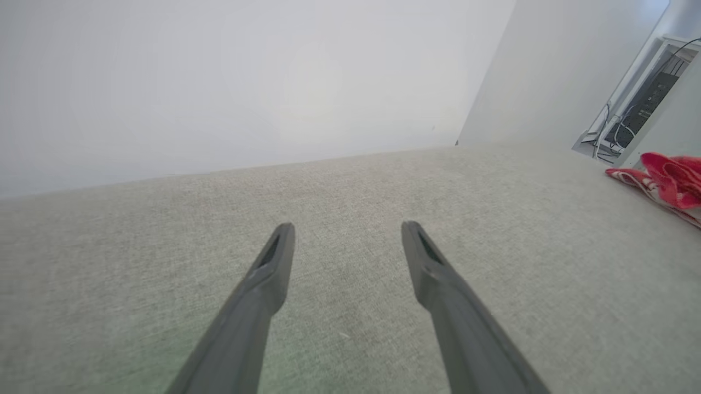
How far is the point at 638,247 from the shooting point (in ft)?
0.67

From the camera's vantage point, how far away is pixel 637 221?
0.24 meters

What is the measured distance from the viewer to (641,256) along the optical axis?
0.19m

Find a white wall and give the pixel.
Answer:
[246, 82]

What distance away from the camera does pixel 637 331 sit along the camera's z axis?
0.14 meters

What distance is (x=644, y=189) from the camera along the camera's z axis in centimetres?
30.6

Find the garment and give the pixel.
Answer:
(671,180)
